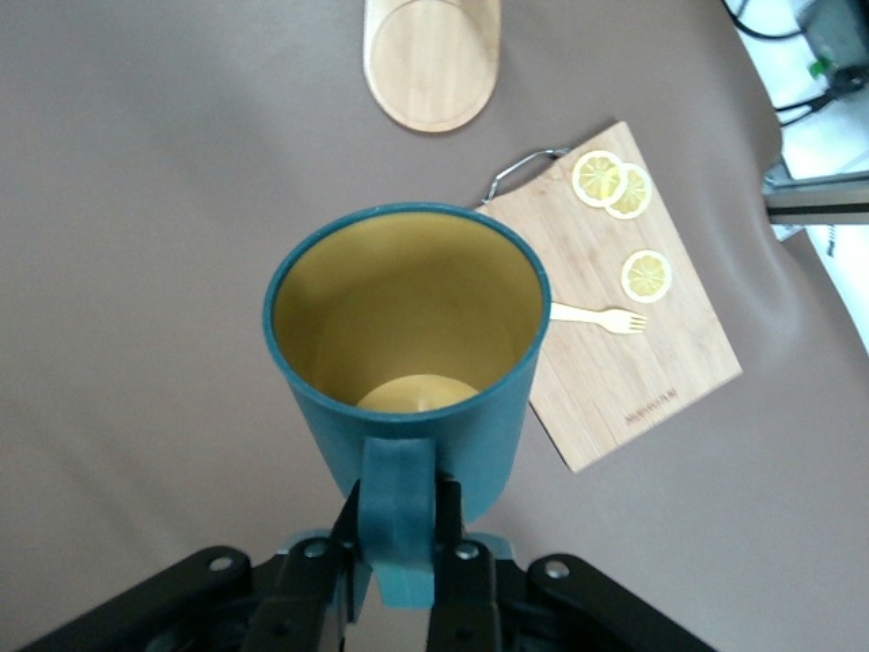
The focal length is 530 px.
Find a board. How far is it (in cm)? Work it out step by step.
Position in the image: (666, 367)
Edge pixels: (537, 175), (654, 424)
Size in pixels = sqrt((654 - 537)^2 + (424 - 175)^2) = 275 px
True size ≈ 32.7 cm
Depth = focal length * true size / size in pixels = 530 * 32.7 / 275 = 63.0 cm
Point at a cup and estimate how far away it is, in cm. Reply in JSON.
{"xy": [408, 341], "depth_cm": 23.1}
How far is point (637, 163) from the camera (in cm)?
56.9
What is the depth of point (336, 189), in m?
0.56
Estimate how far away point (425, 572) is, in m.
0.14
